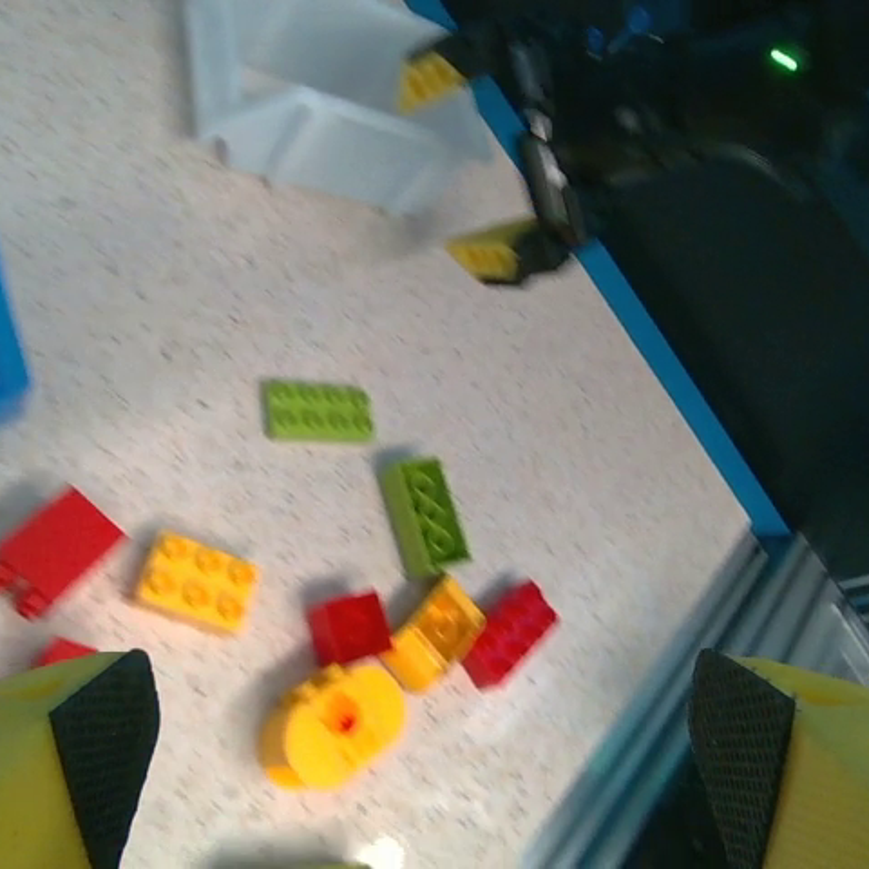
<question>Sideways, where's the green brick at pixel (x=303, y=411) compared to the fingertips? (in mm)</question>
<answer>left: 68 millimetres</answer>
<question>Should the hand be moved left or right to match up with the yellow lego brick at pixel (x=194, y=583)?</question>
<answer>left</answer>
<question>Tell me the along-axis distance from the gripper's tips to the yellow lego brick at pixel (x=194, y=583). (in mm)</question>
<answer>about 173 millimetres</answer>
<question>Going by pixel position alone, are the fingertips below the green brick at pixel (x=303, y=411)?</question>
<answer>yes</answer>
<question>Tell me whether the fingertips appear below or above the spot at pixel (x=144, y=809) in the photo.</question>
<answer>above</answer>
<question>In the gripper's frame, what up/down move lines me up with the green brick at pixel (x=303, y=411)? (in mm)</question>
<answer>down: 93 millimetres</answer>
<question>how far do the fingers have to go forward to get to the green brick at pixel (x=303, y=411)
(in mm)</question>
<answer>about 283 millimetres</answer>
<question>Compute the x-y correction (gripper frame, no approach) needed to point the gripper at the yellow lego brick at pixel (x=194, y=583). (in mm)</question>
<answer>left: 100 millimetres and down: 124 millimetres</answer>
